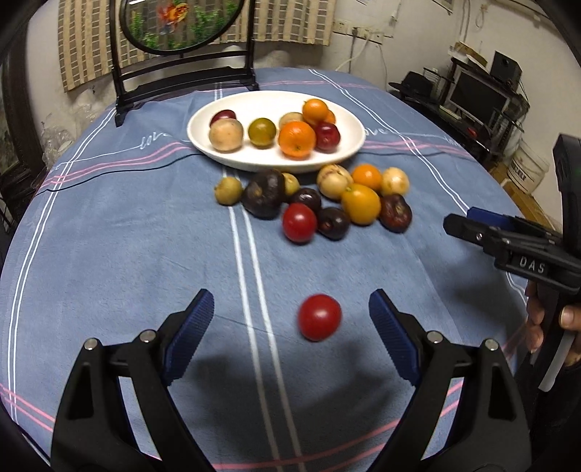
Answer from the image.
Q1. Determine the additional camera distance of the black stand seen at x=181, y=69 over the blue striped cloth seen at x=145, y=254.
1. 65 centimeters 2. 121 centimeters
A1. 1

Q2. How far from the black stand seen at x=181, y=69 is the blue striped cloth seen at x=145, y=254?
1. 188 centimeters 2. 115 centimeters
A2. 2

Q3. From where this photo was taken, how far away is pixel x=109, y=234?
1. 40 centimeters 2. 12 centimeters 3. 27 centimeters 4. 18 centimeters
A3. 4

Q4. camera to pixel x=305, y=366 distance pls
1. 27 centimeters 2. 13 centimeters 3. 6 centimeters 4. 56 centimeters
A4. 2

Q5. How far is pixel x=201, y=370 away from pixel x=305, y=366?
1. 4 centimeters 2. 7 centimeters
A5. 2

